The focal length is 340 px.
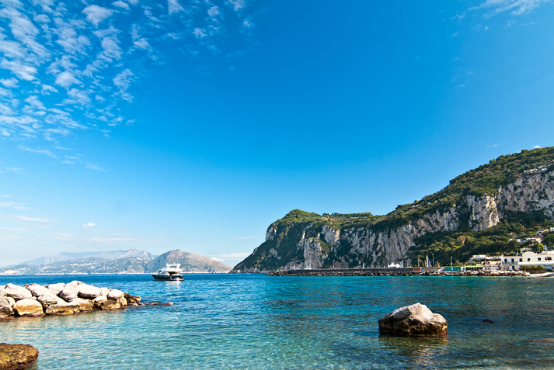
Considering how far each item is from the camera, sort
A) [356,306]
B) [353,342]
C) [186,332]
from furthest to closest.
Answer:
[356,306], [186,332], [353,342]

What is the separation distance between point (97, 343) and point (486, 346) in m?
18.9

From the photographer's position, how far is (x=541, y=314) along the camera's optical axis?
23511mm

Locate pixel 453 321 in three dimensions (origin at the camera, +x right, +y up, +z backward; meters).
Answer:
(11.62, -9.10, -21.31)

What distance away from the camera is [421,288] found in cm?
5583

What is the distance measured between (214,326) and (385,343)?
37.1ft

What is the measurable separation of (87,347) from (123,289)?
204 ft

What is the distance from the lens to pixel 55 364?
13.0 m

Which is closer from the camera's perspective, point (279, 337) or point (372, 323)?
point (279, 337)

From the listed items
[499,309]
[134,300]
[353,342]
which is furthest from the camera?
[134,300]

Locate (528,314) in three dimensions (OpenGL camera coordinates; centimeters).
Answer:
(1859, -968, -2375)

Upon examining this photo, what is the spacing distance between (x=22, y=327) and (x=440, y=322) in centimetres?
2699

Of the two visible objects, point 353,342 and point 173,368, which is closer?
point 173,368

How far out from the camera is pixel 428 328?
16891mm

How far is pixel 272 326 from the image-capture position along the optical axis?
21566mm

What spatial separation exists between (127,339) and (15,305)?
725 inches

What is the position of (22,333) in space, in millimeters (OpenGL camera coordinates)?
(-15524, -9263, -20695)

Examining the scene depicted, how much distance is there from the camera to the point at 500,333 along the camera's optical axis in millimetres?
17287

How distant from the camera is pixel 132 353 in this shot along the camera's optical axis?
14794 millimetres

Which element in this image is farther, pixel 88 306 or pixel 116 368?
pixel 88 306

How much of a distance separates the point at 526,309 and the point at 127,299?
40.3 metres

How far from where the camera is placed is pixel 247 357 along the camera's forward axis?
44.2 ft

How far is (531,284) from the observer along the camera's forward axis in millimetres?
60720
